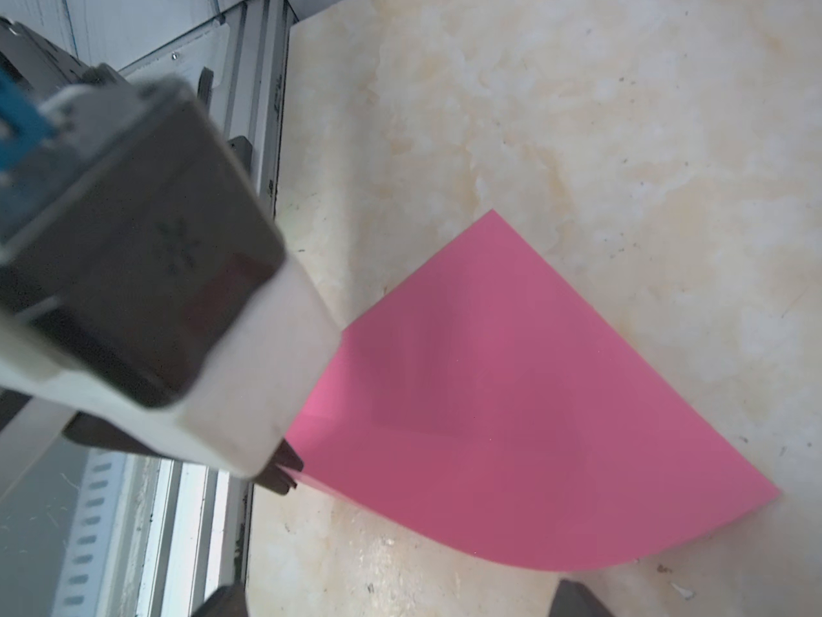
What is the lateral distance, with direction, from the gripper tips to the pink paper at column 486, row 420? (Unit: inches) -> right by 1.6
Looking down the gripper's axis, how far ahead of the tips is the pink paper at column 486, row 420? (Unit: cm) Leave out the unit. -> 11.9
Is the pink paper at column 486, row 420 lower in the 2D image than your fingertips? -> no
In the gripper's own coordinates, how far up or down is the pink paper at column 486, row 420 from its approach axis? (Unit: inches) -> down by 1.7
